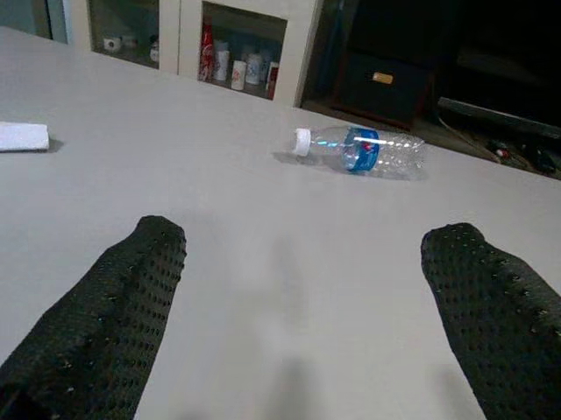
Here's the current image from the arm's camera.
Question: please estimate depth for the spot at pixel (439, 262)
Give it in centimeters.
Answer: 9

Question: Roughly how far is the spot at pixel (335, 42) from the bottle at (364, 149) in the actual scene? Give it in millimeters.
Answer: 721

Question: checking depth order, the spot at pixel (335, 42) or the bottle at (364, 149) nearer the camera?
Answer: bottle at (364, 149)

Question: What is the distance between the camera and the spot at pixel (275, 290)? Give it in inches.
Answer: 9

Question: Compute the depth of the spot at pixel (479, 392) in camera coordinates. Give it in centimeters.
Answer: 8

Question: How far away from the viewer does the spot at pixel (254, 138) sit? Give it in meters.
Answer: 0.43

